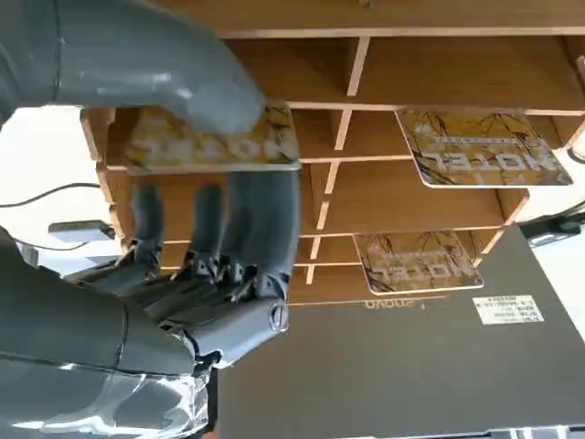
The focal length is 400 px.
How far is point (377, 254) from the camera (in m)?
0.199
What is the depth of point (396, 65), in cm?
16.2
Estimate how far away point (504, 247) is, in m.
0.452
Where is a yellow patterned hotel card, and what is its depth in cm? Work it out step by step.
Location: (483, 150)
Edges: (409, 149), (549, 149)
Apparent size = 549 - 409 = 140 px
Actual size ≈ 5.2 cm
Distance from the camera = focal length × actual size / apparent size = 400 × 5.2 / 140 = 14.9 cm
